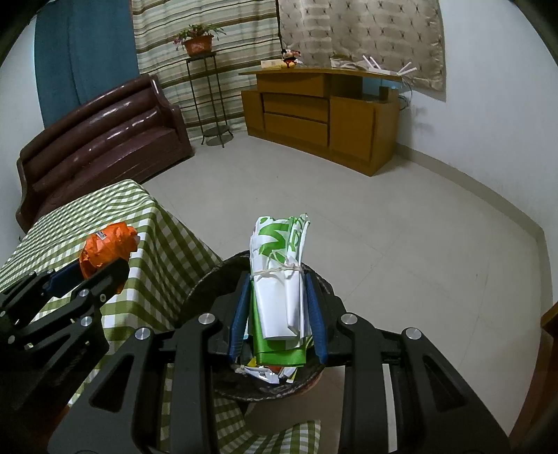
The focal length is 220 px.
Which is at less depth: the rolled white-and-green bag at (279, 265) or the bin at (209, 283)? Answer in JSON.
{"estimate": "rolled white-and-green bag"}

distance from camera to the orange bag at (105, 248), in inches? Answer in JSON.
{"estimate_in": 4.2}

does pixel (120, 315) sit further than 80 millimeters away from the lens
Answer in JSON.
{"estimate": true}

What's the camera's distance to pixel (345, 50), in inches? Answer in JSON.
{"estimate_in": 45.1}

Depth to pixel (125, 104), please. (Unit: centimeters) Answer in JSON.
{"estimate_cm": 142.5}

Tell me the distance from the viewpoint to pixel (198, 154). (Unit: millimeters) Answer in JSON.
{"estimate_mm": 1772}

